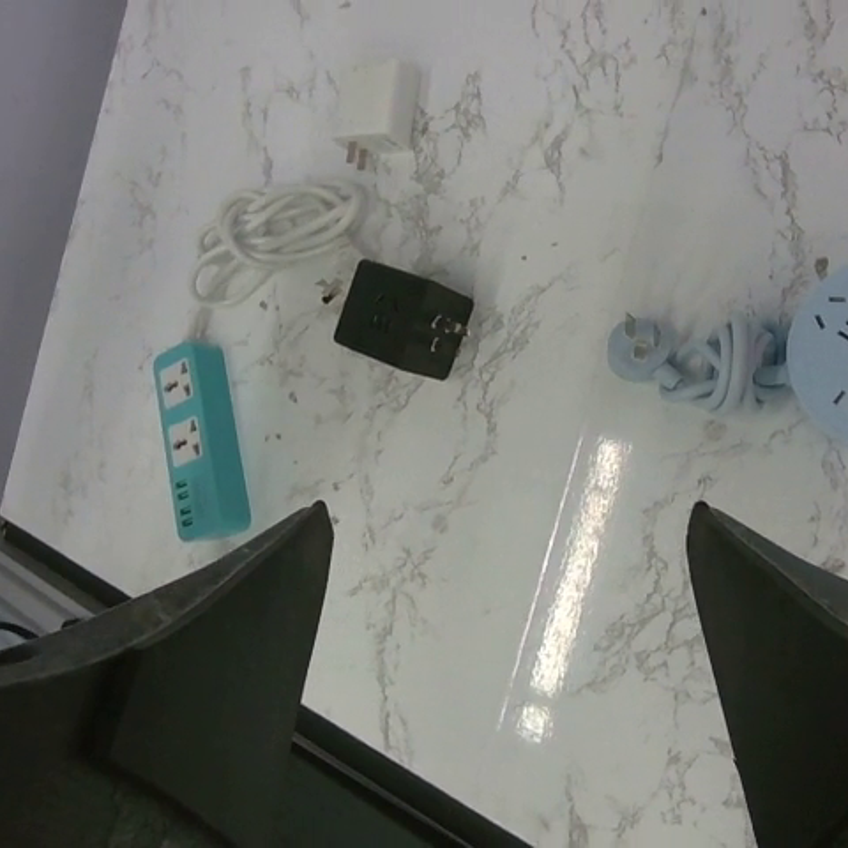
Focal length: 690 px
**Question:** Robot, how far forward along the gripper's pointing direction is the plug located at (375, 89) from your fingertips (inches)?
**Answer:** approx. 16.6 in

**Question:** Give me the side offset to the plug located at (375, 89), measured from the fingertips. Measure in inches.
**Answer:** 3.8 in to the left

